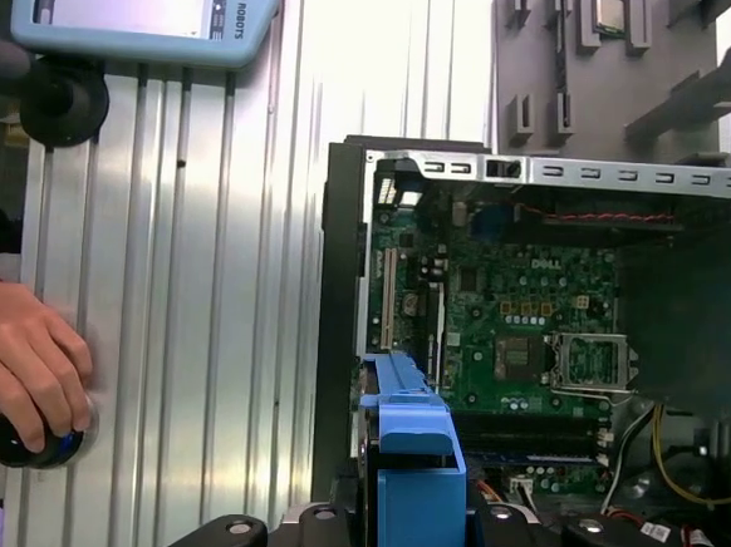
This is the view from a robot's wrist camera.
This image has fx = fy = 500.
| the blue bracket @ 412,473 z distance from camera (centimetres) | 11.8 |
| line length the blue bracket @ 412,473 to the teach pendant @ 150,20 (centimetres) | 46.5 |
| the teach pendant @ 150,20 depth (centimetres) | 44.1 |
